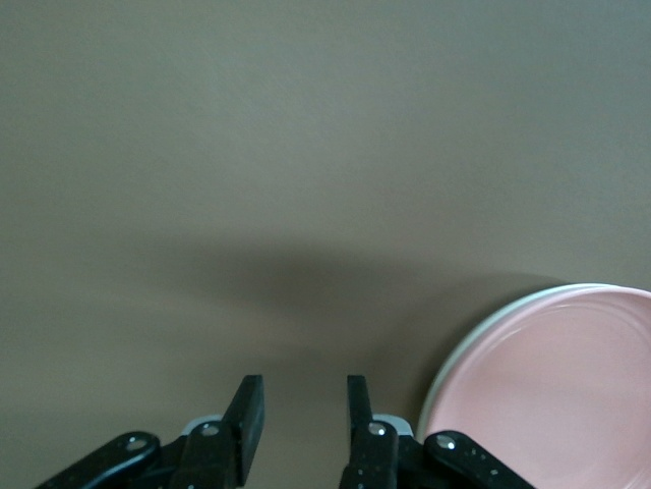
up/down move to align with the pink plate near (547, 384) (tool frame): down 3.4cm
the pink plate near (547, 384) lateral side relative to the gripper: right
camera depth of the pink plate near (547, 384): 25.6cm
